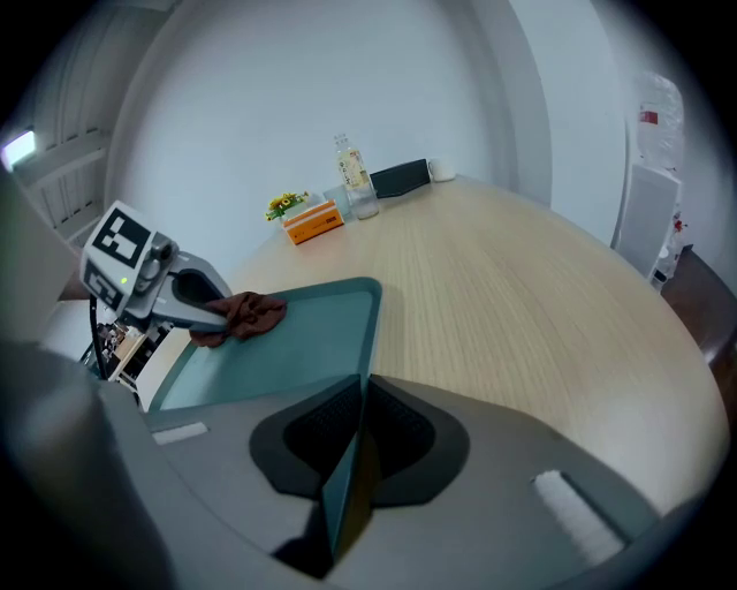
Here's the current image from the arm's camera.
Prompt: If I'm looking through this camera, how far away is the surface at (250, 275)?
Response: around 43.2 centimetres

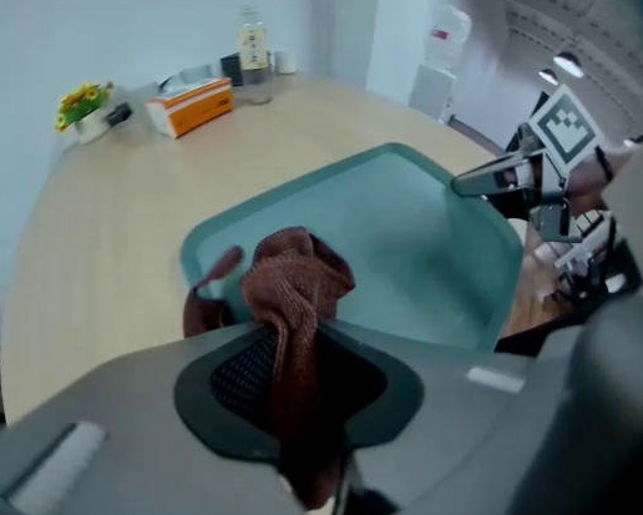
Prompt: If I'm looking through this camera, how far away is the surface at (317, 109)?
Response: around 33.5 centimetres

